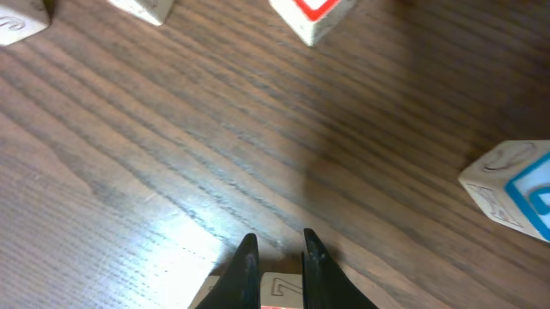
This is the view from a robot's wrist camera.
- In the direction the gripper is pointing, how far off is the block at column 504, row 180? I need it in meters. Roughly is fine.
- about 0.02m
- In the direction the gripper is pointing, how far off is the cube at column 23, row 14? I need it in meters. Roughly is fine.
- about 0.08m
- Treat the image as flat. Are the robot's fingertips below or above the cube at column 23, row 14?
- below
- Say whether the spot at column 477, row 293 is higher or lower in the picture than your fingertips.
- lower
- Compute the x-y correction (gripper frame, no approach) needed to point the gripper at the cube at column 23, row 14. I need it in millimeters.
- 120mm left, then 77mm up
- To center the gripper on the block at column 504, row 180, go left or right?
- right
